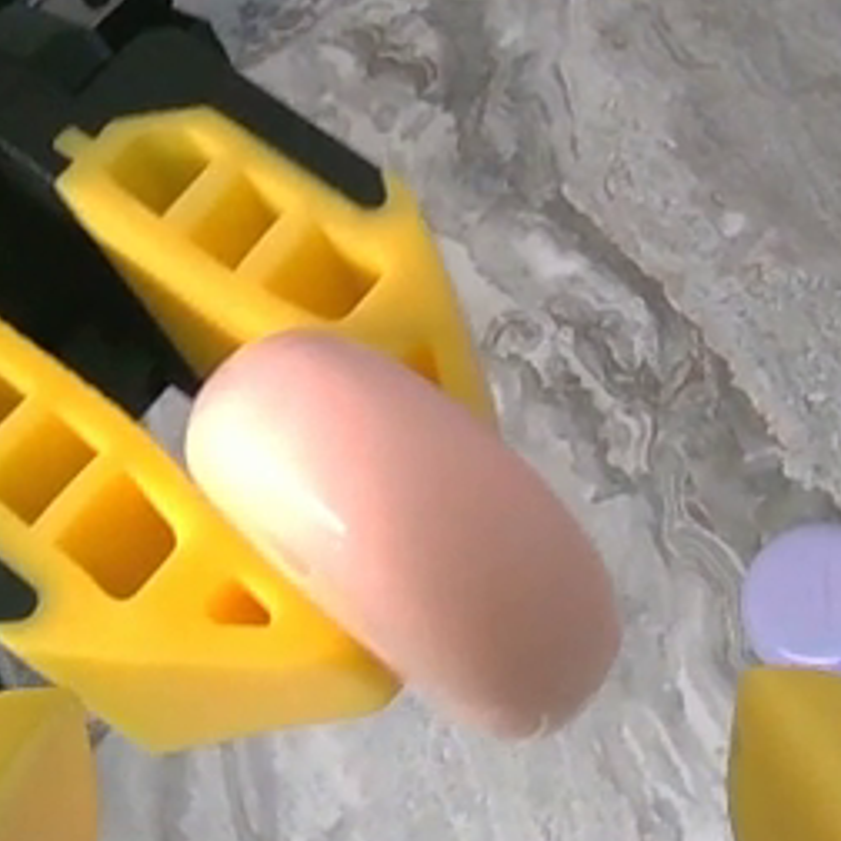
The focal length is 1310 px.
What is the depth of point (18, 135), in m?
0.166
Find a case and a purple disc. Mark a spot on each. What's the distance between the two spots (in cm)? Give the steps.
Case: at (408, 525), depth ≈ 10.8 cm
Purple disc: at (825, 595), depth ≈ 38.0 cm
Difference across the image ≈ 14.8 cm
Depth difference = 38.0 − 10.8 = 27.2 cm
Straight-line distance = √(difference across the image² + depth difference²) = √(14.8² + 27.2²) = 31.0 cm
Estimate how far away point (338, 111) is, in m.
0.677
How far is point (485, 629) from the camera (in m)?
0.109
